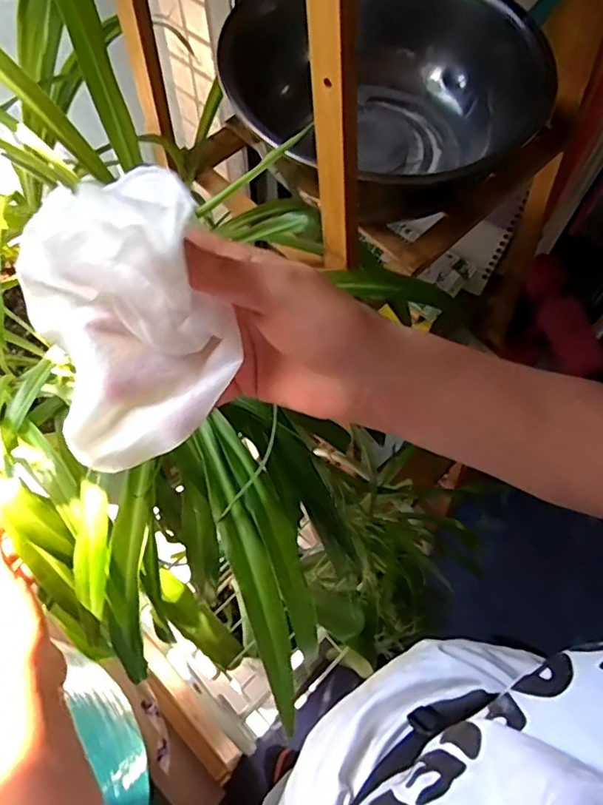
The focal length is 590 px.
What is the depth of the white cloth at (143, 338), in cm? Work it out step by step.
Edges: (88, 181), (168, 453)
Actual size ≈ 12.1 cm
Size in pixels = √((168 - 88)² + (453 - 181)²) = 284 px
Distance = focal length · actual size / size in pixels = 590 · 12.1 / 284 = 25.1 cm
